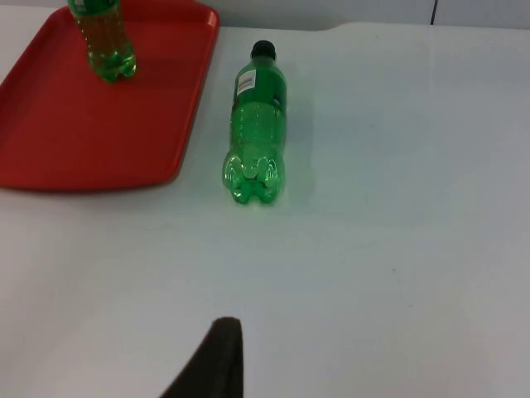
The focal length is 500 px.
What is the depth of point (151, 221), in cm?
50.5
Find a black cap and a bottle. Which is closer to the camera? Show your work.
Black cap: at (263, 49), depth ~ 61.4 cm
Bottle: at (252, 170), depth ~ 48.0 cm
Compare the depths: 48.0 < 61.4
Closer: bottle
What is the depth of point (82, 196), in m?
0.53
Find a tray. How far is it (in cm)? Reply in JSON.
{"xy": [78, 132], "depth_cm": 59.5}
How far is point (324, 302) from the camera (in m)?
0.43
